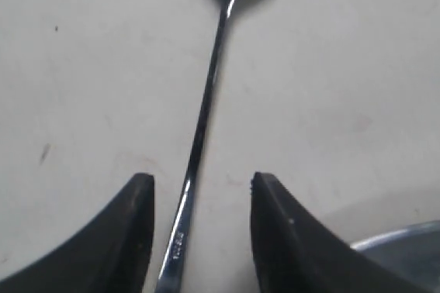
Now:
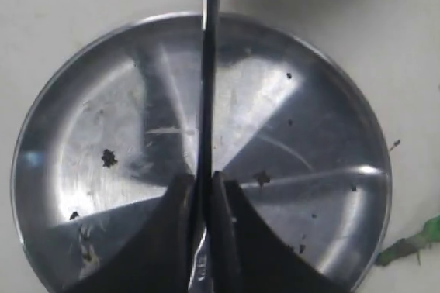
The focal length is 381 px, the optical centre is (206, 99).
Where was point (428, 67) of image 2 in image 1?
out of view
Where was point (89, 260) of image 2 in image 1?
out of view
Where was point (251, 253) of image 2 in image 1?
on the gripper
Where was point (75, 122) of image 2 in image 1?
out of view
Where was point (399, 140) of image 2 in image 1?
out of view
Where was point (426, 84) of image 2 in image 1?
out of view
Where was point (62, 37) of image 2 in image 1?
hidden
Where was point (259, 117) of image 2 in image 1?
out of view
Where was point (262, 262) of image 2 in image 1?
on the gripper
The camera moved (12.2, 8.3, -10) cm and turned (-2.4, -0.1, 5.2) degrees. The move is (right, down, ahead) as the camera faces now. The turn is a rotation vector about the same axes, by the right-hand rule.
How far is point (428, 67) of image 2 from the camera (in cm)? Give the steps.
In image 1: out of view, so can't triangulate
Depth by eye: about 26.2 cm
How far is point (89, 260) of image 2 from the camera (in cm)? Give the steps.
In image 1: out of view, so can't triangulate
Depth by eye: about 28.4 cm
